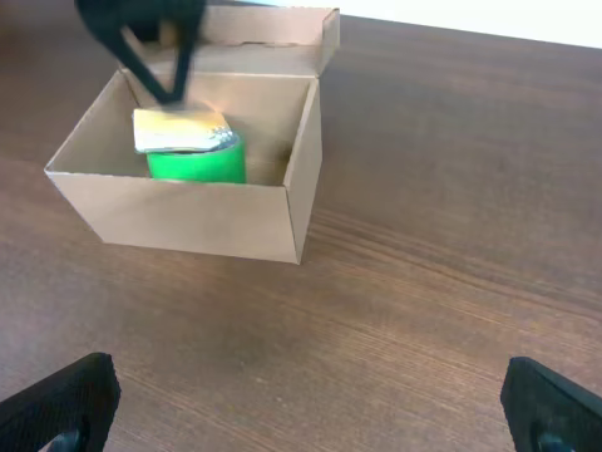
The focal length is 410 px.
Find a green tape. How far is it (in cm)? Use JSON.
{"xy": [216, 165], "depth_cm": 34.9}
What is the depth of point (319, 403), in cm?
28.9
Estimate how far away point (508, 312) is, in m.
0.322
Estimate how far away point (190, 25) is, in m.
0.244
